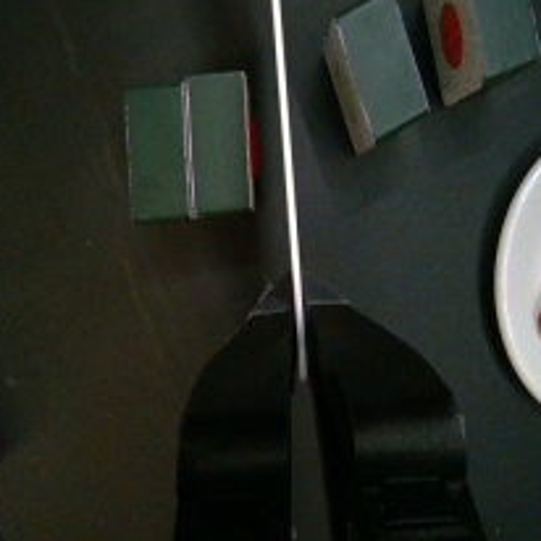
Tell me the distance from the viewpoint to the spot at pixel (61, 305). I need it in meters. 0.194 m
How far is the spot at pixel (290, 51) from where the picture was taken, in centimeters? 18.3 cm
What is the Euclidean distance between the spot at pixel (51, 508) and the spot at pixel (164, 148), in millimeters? 145 mm
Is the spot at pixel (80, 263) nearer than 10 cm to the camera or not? no
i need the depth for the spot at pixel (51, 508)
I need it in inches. 7.8 in
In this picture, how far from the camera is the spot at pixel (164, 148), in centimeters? 14.7 cm
